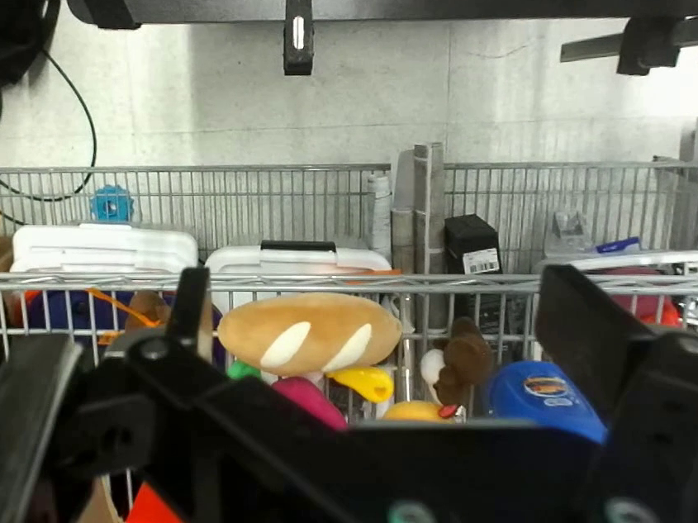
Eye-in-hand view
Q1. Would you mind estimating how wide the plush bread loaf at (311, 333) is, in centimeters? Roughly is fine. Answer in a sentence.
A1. The estimated width of the plush bread loaf at (311, 333) is 6 centimeters.

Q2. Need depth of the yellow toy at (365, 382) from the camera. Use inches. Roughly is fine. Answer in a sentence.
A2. The distance between the lens and the yellow toy at (365, 382) is 19 inches.

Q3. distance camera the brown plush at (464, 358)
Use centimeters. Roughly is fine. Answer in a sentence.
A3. The camera is separated from the brown plush at (464, 358) by 46 centimeters.

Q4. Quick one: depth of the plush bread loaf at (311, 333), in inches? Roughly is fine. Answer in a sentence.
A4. In camera coordinates, the plush bread loaf at (311, 333) has a depth of 18 inches.

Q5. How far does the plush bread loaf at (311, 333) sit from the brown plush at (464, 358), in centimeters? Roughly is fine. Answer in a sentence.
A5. The 3D distance between the brown plush at (464, 358) and the plush bread loaf at (311, 333) comes to 12 centimeters.

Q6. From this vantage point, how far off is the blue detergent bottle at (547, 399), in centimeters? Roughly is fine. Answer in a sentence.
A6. From the viewpoint of this photo, the blue detergent bottle at (547, 399) is 44 centimeters away.

